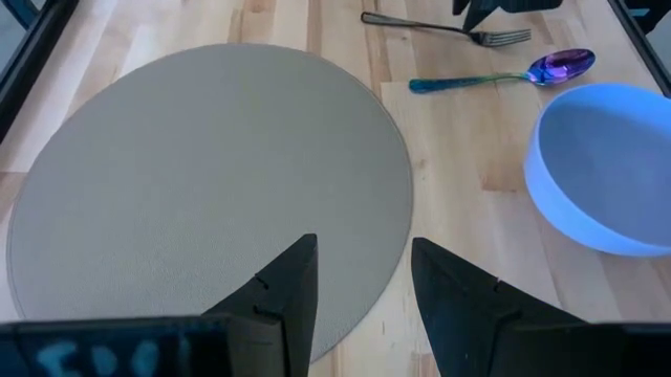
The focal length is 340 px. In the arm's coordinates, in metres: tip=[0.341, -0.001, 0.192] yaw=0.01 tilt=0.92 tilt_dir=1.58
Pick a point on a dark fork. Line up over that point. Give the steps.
Dark fork: at (499, 38)
Going straight down, the gripper lands at: (355, 342)
Offset right in the picture ≈ 0.189 m
Offset up in the picture ≈ 0.343 m
Picture right, in the arm's axes = (cos(yaw), sin(yaw)) = (cos(0.01), sin(0.01)) = (1.000, 0.010)
Picture up, in the arm's axes = (-sin(yaw), cos(yaw)) = (-0.010, 1.000)
Move = offset right × picture right + offset up × picture up = 0.189 × (1.000, 0.010) + 0.343 × (-0.010, 1.000) = (0.186, 0.345) m
Goal = tip + move = (0.341, -0.001) + (0.186, 0.345) = (0.527, 0.344) m
Distance to move = √(0.186² + 0.345²) = 0.392 m
Lined up before moving (within 0.02 m)? 0.392 ≥ 0.02, so no
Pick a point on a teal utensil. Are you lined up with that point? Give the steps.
Teal utensil: at (564, 64)
Going straight down, the gripper lands at: (355, 342)
Offset right in the picture ≈ 0.238 m
Offset up in the picture ≈ 0.274 m
Picture right, in the arm's axes = (cos(yaw), sin(yaw)) = (cos(0.01), sin(0.01)) = (1.000, 0.010)
Picture up, in the arm's axes = (-sin(yaw), cos(yaw)) = (-0.010, 1.000)
Move = offset right × picture right + offset up × picture up = 0.238 × (1.000, 0.010) + 0.274 × (-0.010, 1.000) = (0.235, 0.276) m
Goal = tip + move = (0.341, -0.001) + (0.235, 0.276) = (0.576, 0.275) m
Distance to move = √(0.235² + 0.276²) = 0.362 m
Lined up (within 0.02 m)? 0.362 ≥ 0.02, so no
